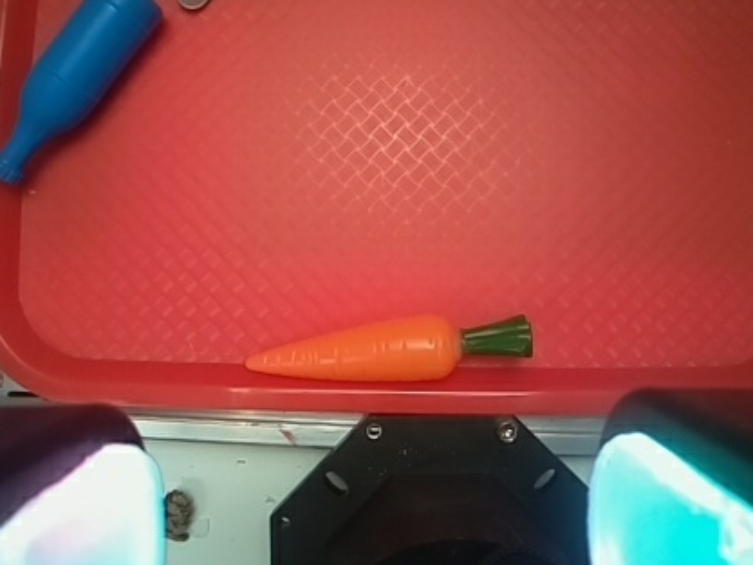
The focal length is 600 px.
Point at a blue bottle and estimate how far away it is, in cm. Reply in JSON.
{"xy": [73, 96], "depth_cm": 29.1}
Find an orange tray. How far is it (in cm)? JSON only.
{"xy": [528, 62], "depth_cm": 30.9}
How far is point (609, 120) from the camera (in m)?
0.30
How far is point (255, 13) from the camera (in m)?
0.31
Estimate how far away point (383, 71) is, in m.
0.31
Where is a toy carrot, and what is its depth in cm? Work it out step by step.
Location: (383, 347)
Endpoints: (273, 349), (533, 349)
Apparent size = 533 - 273 = 260 px
Physical size ≈ 12.5 cm
Depth = focal length * physical size / apparent size = 600 * 12.5 / 260 = 28.8 cm
